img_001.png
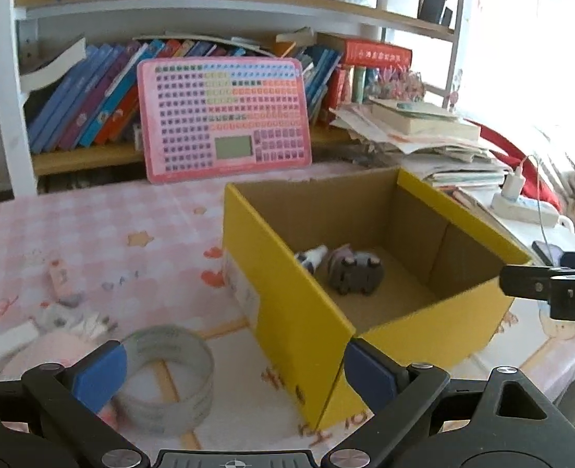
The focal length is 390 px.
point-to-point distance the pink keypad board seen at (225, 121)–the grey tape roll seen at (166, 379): 48.0 centimeters.
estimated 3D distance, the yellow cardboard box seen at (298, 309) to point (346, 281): 15.6 centimeters.
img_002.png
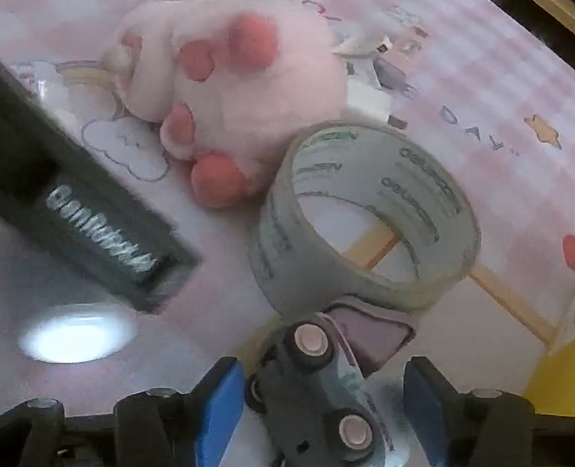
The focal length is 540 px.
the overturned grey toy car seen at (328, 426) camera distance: 14.5 centimeters.
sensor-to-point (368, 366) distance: 16.7 centimeters.
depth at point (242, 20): 18.5 centimeters.
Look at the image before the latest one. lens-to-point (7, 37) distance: 40.2 centimeters.
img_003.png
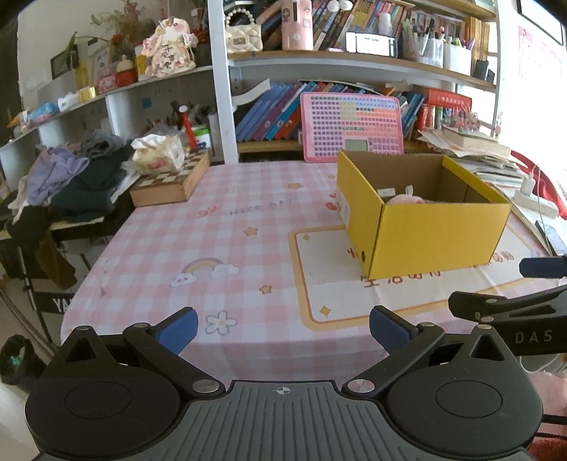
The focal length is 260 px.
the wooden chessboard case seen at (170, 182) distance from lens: 54.8 centimeters.
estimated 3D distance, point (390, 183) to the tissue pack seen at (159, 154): 52.5 centimeters.
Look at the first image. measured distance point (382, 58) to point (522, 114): 109.4 centimeters.
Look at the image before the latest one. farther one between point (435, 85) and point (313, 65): Point (435, 85).
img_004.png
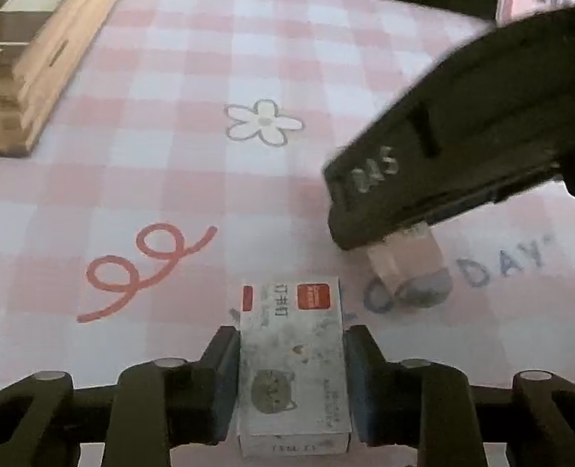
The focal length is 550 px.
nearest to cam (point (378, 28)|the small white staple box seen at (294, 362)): The small white staple box seen at (294, 362).
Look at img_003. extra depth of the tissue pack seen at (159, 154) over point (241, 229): 9.8 centimeters.
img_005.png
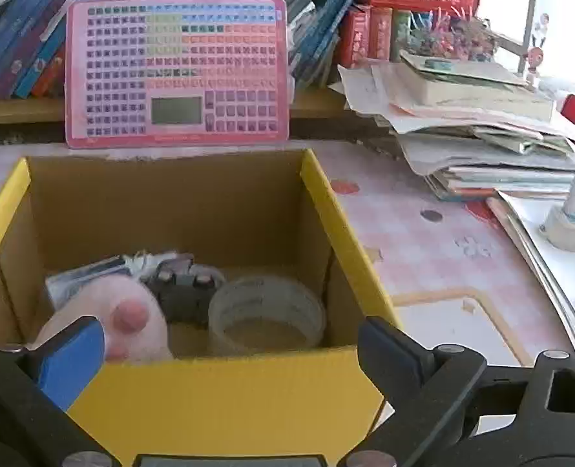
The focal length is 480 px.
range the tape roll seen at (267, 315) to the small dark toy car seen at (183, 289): 6.6 centimeters.
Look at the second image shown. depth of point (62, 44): 26.1 centimeters.
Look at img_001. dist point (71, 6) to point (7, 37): 16.2 centimeters.
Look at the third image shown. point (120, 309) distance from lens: 31.6 centimeters.
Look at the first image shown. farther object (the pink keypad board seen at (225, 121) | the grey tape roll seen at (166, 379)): The pink keypad board.
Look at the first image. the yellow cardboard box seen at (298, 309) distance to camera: 27.8 centimeters.
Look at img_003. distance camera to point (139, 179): 60.2 centimeters.
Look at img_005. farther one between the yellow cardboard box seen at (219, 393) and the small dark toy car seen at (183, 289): The small dark toy car.
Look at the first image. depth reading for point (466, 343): 33.8 centimeters.
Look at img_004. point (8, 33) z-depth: 20.8 centimeters.
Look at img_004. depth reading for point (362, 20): 36.5 centimeters.
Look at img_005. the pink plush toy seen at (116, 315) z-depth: 27.0 centimeters.
